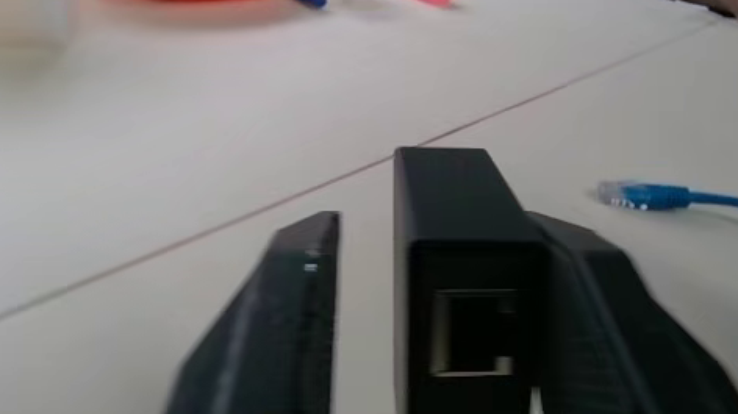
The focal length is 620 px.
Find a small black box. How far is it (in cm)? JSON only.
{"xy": [469, 249], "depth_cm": 7.8}
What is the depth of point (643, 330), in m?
0.065
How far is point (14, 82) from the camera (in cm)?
33.2
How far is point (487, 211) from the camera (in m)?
0.087
